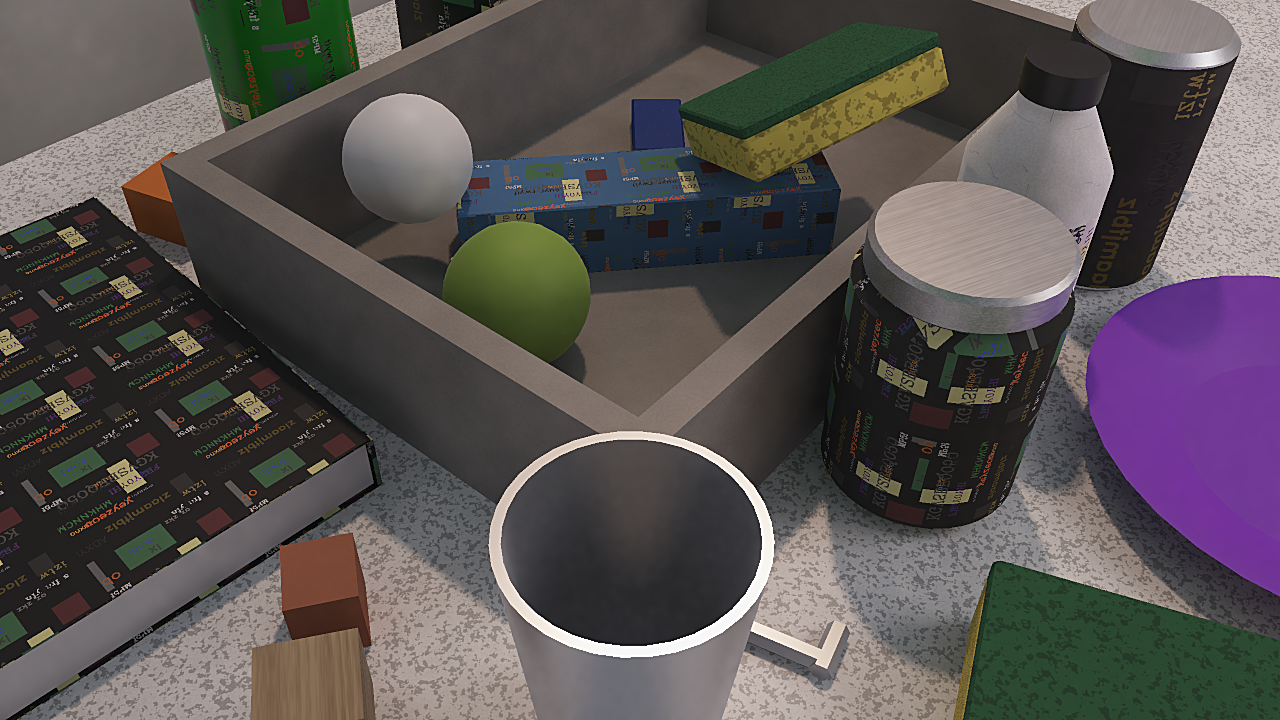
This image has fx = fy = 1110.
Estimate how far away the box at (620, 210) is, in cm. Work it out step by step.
Real size ≈ 17.6 cm
Edge pixels: (457, 221), (839, 196)
Size in pixels = √((839 - 457)² + (221 - 196)²) = 383 px
Distance = focal length × real size / size in pixels = 1110 × 17.6 / 383 = 51.0 cm
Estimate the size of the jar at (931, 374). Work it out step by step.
Real size ≈ 12.6 cm
Edge pixels: (881, 516), (999, 188)
Size in pixels = √((999 - 881)² + (516 - 188)²) = 349 px
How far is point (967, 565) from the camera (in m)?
0.408
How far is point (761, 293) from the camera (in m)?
0.519
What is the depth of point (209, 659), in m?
0.375
